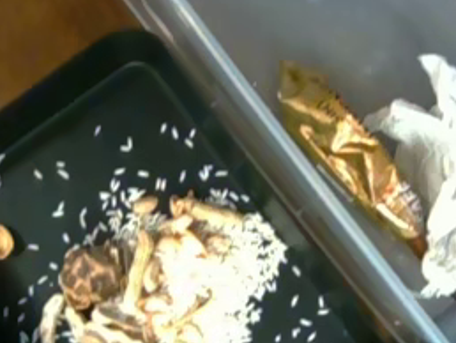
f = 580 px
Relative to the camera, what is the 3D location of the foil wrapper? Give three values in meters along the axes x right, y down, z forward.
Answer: (0.071, -0.031, 0.334)
